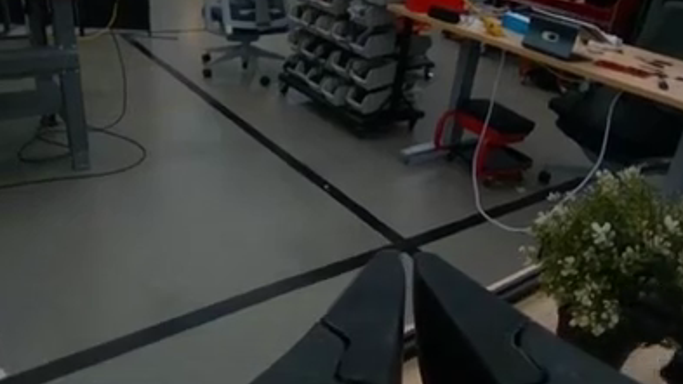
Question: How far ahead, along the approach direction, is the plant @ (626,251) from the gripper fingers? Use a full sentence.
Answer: The remaining forward travel before the fingers are even with the plant @ (626,251) is 34.6 cm.

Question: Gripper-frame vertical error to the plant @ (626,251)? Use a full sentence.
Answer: The up/down offset of the plant @ (626,251) from the tool axis, in the tool frame, is 16.4 cm down.

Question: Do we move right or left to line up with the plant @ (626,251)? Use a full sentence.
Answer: In the photo, the plant @ (626,251) is found to the right of the gripper.

